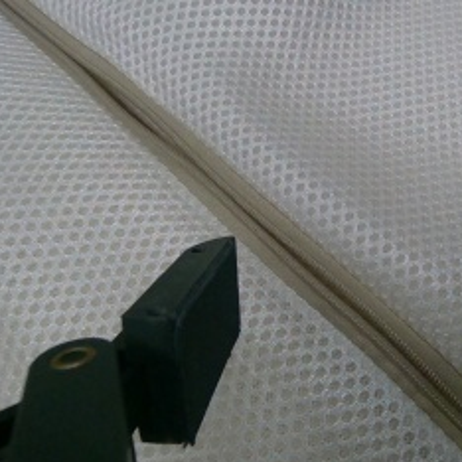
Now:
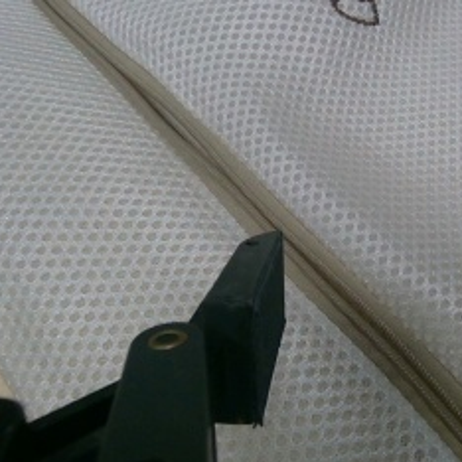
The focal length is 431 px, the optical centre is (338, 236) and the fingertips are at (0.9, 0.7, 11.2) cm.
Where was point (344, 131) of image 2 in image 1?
[316, 107]
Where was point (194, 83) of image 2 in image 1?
[154, 68]
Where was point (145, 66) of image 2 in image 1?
[101, 53]
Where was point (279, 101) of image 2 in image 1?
[244, 80]
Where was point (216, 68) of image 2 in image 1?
[175, 50]
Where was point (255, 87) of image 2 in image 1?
[218, 67]
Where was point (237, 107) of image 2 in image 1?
[200, 90]
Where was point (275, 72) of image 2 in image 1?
[238, 49]
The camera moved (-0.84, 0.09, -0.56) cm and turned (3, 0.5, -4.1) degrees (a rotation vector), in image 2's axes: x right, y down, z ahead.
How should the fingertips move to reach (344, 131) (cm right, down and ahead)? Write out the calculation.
Match in image 1: (316, 107)
Lens distortion: small
Corrected for the turn = (316, 107) rotated by (-3, -0.5, 4.1) degrees = (321, 130)
Parallax in x = 321 - 344 = -23 px
Pixels from centre = 321 - 338 = -17 px
Depth = (focal length * move right - pixels from centre * move ahead) / parallax = (431 * (-0.84) - (-17) * (-0.56)) / (-23) = (-362.04 - 9.52) / (-23) = -371.56 / (-23) = 16.2 cm
Right of the camera = (x - centre x) * depth / focal length = (344 - 338) * 16.2 / 431 = 0.2 cm
Down from the camera = (y - centre y) * depth / focal length = (131 - 236) * 16.2 / 431 = -3.9 cm
From the fingertips = (right, down, depth) - fingertips = (0.2, -3.9, 16.2) - (0.9, 0.7, 11.2) = (-0.7, -4.6, 5.0) cm
Between the fingers? no
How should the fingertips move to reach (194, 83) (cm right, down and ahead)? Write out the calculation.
Match in image 1: (154, 68)
Lens distortion: small
Corrected for the turn = (154, 68) rotated by (-3, -0.5, 4.1) degrees = (165, 80)
Parallax in x = 165 - 194 = -29 px
Pixels from centre = 165 - 338 = -173 px
Depth = (focal length * move right - pixels from centre * move ahead) / parallax = (431 * (-0.84) - (-173) * (-0.56)) / (-29) = (-362.04 - 96.88) / (-29) = -458.92 / (-29) = 15.8 cm
Right of the camera = (x - centre x) * depth / focal length = (194 - 338) * 15.8 / 431 = -5.3 cm
Down from the camera = (y - centre y) * depth / focal length = (83 - 236) * 15.8 / 431 = -5.6 cm
From the fingertips = (right, down, depth) - fingertips = (-5.3, -5.6, 15.8) - (0.9, 0.7, 11.2) = (-6.2, -6.3, 4.6) cm
Between the fingers? no
